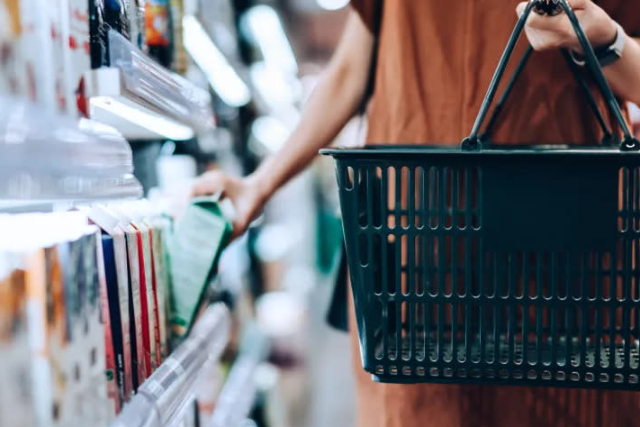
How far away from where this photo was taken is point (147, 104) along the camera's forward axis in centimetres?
108

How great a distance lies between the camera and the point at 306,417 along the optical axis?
142 inches

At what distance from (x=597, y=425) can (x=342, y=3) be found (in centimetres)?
643

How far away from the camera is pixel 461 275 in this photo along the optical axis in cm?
118

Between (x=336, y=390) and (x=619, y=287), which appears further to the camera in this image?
(x=336, y=390)

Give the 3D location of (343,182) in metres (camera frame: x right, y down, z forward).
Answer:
(0.03, -0.04, 0.87)

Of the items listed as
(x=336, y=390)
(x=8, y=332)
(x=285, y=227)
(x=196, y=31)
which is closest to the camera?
(x=8, y=332)

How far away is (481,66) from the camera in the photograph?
1165 millimetres

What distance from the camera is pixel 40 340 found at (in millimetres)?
736

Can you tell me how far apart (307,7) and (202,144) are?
4915 mm

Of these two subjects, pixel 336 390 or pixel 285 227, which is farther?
pixel 285 227

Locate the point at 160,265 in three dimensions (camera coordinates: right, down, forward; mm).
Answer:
(-295, 96, 1231)

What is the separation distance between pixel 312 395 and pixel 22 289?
3.56m

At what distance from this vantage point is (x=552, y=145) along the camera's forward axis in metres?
1.08

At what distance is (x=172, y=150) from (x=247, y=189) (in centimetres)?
83

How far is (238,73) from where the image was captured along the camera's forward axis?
3.07m

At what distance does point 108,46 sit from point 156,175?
75 centimetres

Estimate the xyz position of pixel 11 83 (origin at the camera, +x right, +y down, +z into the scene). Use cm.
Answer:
(-33, -14, 70)

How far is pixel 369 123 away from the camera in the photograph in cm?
130

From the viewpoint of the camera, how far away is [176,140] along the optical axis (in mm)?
2140

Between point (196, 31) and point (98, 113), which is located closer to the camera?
point (98, 113)

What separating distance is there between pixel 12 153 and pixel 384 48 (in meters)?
0.82

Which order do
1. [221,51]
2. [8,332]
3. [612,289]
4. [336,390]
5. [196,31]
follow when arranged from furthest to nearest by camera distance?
1. [336,390]
2. [221,51]
3. [196,31]
4. [612,289]
5. [8,332]
